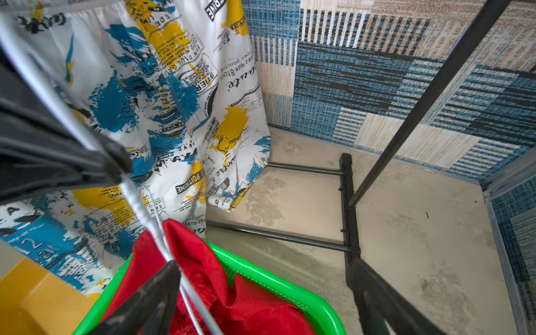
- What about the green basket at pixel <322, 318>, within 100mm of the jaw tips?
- nope
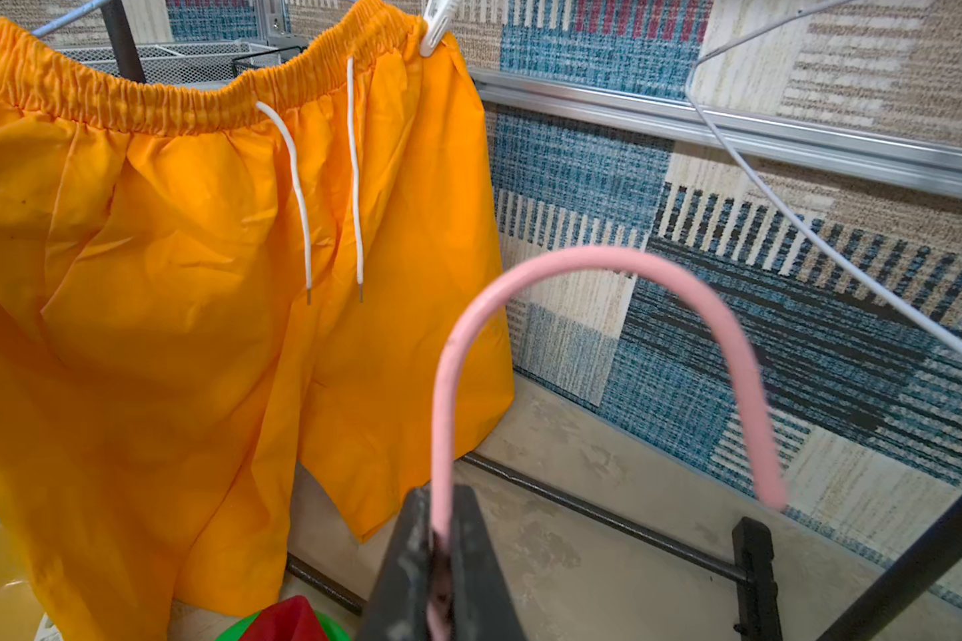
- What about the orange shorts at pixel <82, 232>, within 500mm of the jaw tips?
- yep
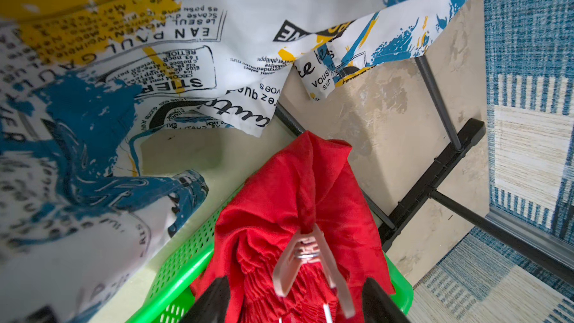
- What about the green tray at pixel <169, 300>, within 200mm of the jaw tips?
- yep
